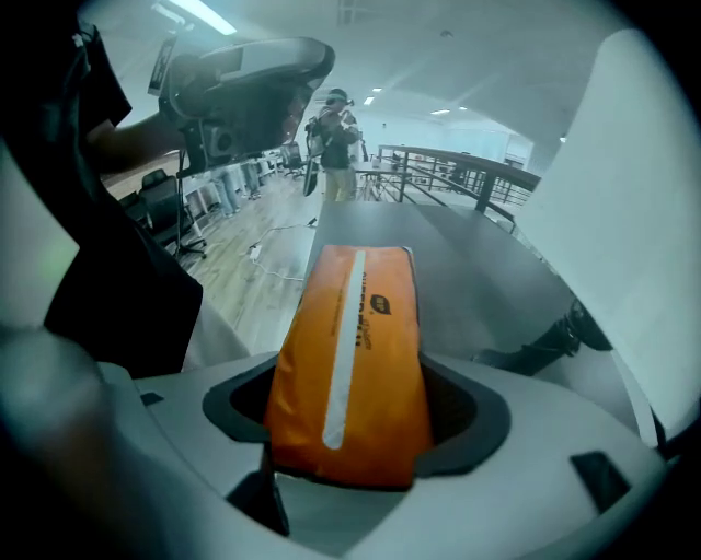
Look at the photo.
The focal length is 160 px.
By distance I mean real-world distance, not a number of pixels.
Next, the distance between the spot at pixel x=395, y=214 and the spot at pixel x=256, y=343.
About 170.5 cm.
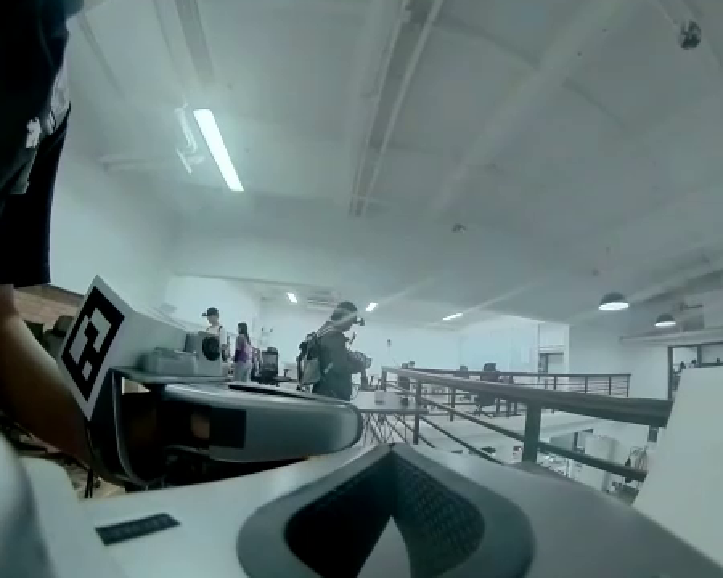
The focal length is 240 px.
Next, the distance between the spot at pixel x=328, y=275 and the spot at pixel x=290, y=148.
About 203.7 cm.
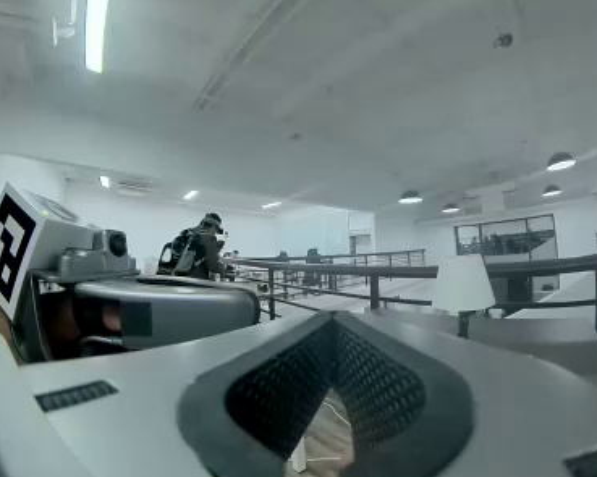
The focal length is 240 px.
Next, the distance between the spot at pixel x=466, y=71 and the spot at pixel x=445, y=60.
About 45.6 cm.
